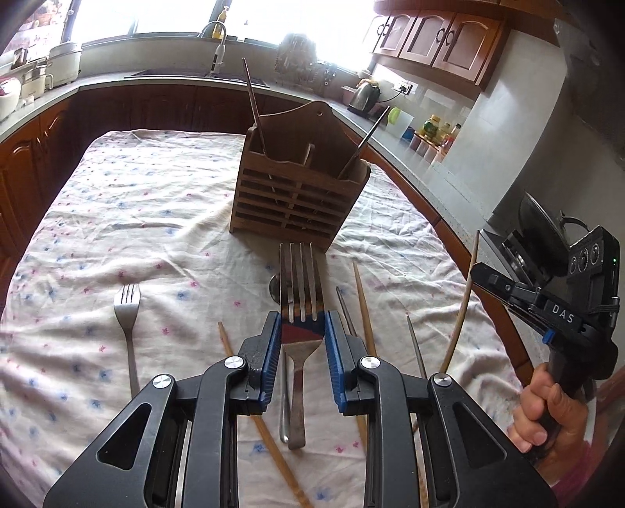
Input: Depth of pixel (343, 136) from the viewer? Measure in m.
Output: 0.288 m
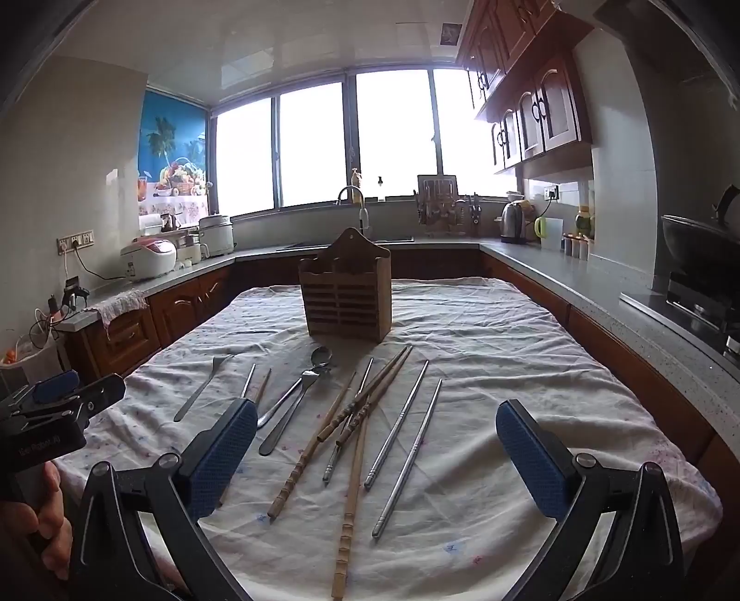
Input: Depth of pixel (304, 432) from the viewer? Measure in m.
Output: 0.276 m
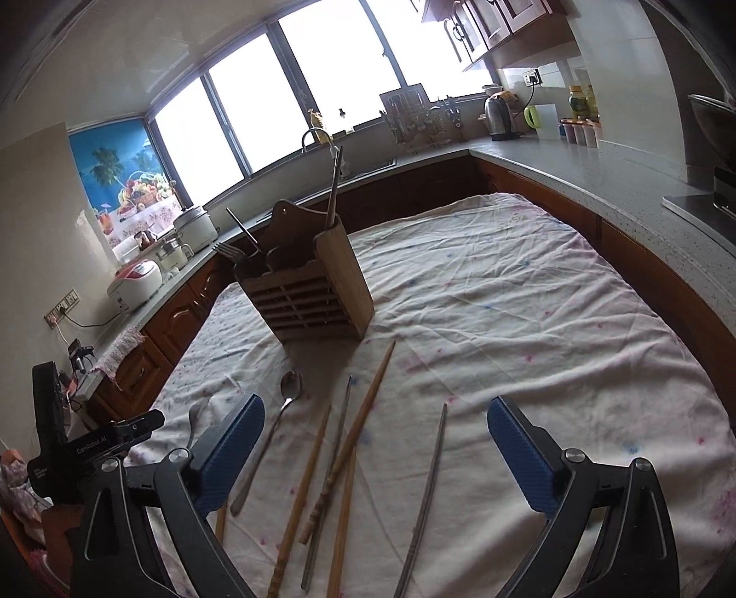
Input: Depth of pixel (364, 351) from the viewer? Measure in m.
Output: 0.336 m
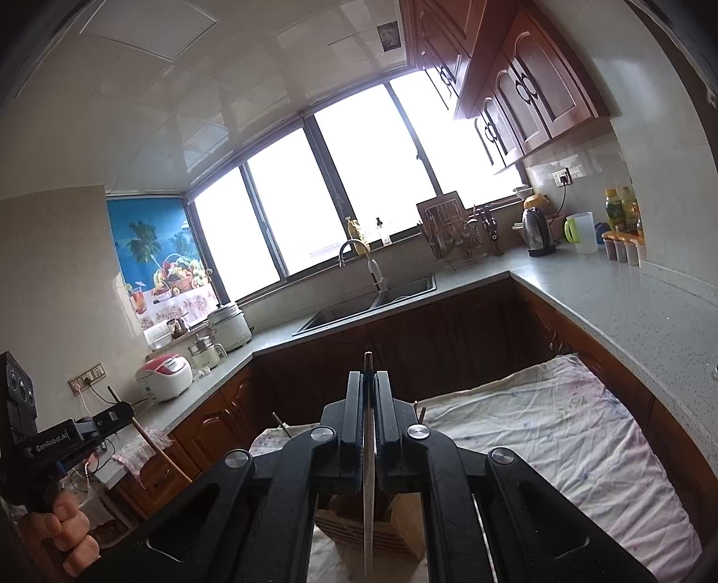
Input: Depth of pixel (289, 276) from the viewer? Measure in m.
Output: 2.151 m
